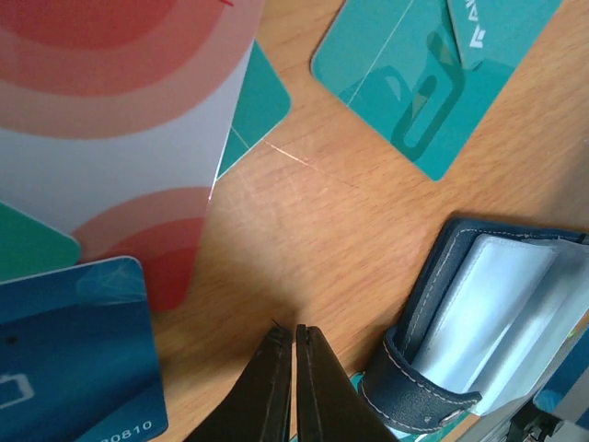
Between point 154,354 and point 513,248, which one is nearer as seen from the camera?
point 154,354

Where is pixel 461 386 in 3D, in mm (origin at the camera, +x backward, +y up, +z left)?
(-156, -73, -74)

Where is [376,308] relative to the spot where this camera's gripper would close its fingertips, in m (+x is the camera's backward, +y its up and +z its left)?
(-0.018, 0.006, -0.026)

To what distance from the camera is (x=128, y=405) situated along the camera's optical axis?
0.077m

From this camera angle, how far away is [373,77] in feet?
0.239

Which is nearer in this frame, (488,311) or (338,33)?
(338,33)

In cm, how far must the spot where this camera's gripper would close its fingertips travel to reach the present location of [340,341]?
2.2

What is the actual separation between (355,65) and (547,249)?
0.119 metres

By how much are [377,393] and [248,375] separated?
0.219 ft

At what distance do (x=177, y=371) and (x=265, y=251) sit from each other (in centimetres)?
3.5

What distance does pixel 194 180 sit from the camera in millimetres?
63

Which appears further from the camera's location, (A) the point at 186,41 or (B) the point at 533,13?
(B) the point at 533,13

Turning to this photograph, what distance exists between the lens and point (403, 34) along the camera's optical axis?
0.072 metres

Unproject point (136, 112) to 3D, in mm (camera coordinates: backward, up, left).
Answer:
(-53, 16, 23)

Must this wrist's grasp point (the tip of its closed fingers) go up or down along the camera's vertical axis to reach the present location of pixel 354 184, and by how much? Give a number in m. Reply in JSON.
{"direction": "up", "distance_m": 0.042}

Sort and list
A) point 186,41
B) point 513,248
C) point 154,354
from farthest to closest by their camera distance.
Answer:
point 513,248
point 154,354
point 186,41

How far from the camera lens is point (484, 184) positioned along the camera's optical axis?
0.113m

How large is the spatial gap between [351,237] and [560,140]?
91mm

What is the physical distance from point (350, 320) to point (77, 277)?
0.076 metres

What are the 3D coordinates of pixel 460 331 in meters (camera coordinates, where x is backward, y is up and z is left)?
(-0.134, -0.042, -0.063)

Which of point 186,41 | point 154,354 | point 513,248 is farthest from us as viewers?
point 513,248

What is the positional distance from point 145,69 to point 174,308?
0.046 meters

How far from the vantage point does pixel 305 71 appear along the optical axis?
0.065 meters

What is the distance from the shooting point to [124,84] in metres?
0.051

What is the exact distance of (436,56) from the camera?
3.08 inches

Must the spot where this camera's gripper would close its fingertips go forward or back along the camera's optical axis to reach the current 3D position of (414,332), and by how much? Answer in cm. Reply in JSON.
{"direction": "forward", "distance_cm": 2.8}

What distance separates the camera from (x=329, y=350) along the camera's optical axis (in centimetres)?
7.7
